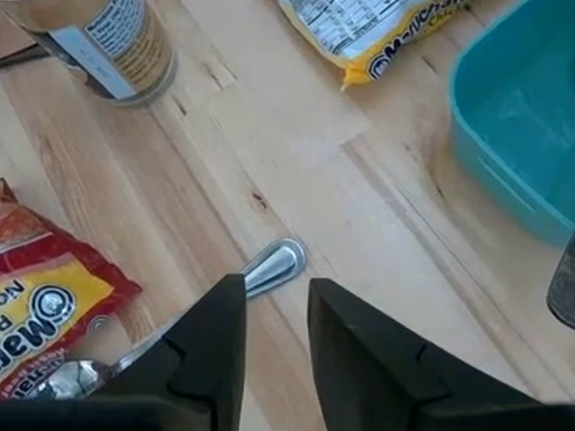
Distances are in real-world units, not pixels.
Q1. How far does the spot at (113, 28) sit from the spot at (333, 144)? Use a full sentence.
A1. A straight line from the spot at (333, 144) to the spot at (113, 28) would be 0.128 meters long.

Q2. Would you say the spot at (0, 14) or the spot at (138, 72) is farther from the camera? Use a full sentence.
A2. Of the spot at (0, 14) and the spot at (138, 72), the camera is farther from the spot at (0, 14).

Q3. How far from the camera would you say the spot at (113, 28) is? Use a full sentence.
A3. From the viewpoint of this photo, the spot at (113, 28) is 0.236 meters away.

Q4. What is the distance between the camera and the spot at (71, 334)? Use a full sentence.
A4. Relative to the camera, the spot at (71, 334) sits at a depth of 0.247 meters.

